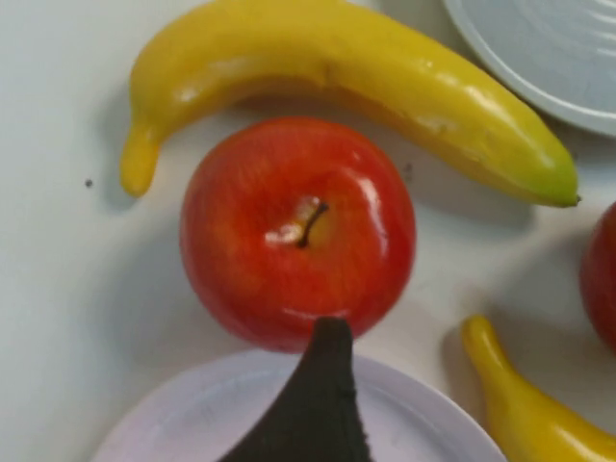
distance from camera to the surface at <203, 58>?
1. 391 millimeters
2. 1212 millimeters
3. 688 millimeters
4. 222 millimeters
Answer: 4. 222 millimeters
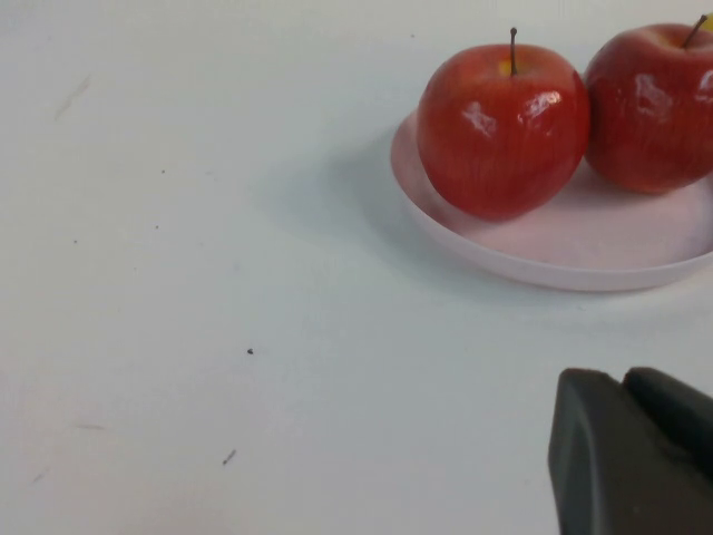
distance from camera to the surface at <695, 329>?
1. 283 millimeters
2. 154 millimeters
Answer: 1. 283 millimeters
